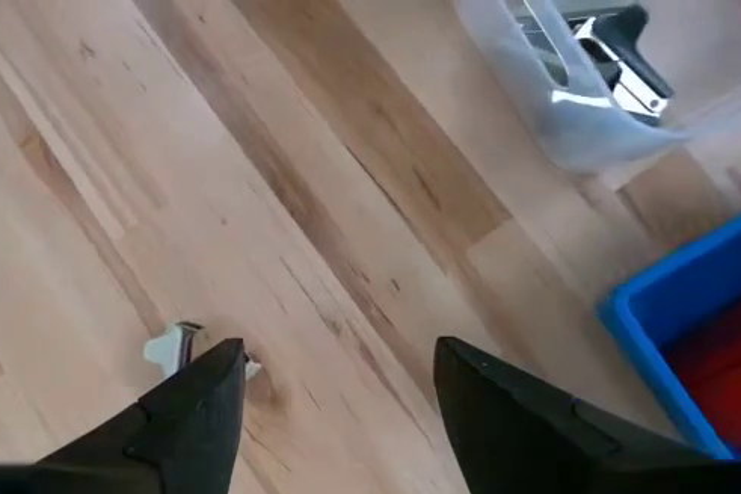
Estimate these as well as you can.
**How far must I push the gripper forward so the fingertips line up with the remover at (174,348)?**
approximately 11 cm

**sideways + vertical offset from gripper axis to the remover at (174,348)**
7 cm to the left / 6 cm down

